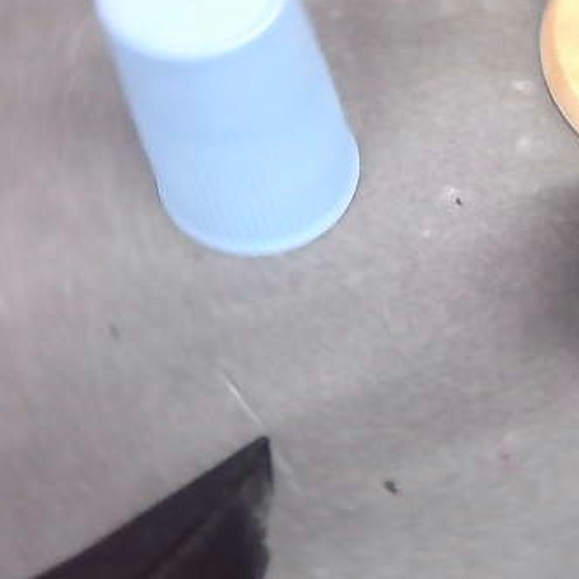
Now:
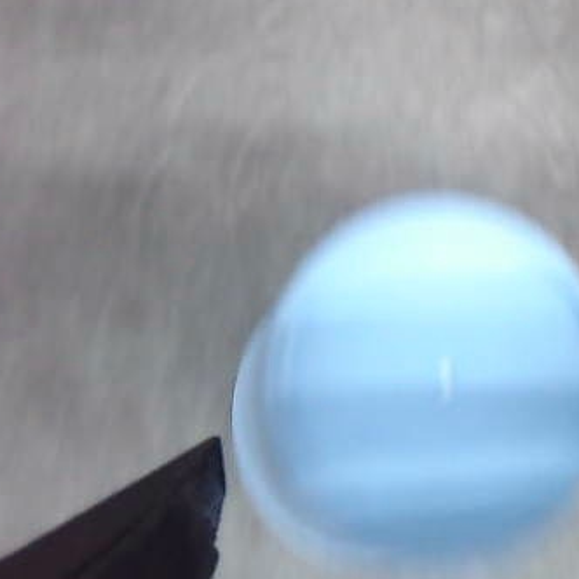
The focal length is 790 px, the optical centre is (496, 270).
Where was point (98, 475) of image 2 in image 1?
[88, 258]
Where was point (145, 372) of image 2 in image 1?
[100, 196]
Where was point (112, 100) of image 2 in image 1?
[34, 61]
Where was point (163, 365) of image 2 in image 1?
[110, 189]
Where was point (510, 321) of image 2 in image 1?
out of view
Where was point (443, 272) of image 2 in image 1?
out of view
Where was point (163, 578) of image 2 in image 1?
on the gripper
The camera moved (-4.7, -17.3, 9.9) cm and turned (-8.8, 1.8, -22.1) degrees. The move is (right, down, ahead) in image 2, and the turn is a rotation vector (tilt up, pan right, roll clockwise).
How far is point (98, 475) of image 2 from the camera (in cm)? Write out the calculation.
Same point in image 1: (88, 258)
Lens distortion: small
With the camera's turn undone = (88, 258) rotated by (8.8, -1.8, 22.1) degrees = (104, -29)
Parallax in y = -29 - 475 = -504 px
Pixels from centre = -29 - 270 = -299 px
Depth = (focal length * move down - pixels from centre * move ahead) / parallax = (790 * (-17.3) - (-299) * 9.9) / (-504) = (-13667 - (-2960.1)) / (-504) = -10706.9 / (-504) = 21.2 cm
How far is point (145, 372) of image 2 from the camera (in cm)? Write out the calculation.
Same point in image 1: (100, 196)
Lens distortion: small
With the camera's turn undone = (100, 196) rotated by (8.8, -1.8, 22.1) degrees = (136, -88)
Parallax in y = -88 - 372 = -460 px
Pixels from centre = -88 - 270 = -358 px
Depth = (focal length * move down - pixels from centre * move ahead) / parallax = (790 * (-17.3) - (-358) * 9.9) / (-460) = (-13667 - (-3544.2)) / (-460) = -10122.8 / (-460) = 22.0 cm
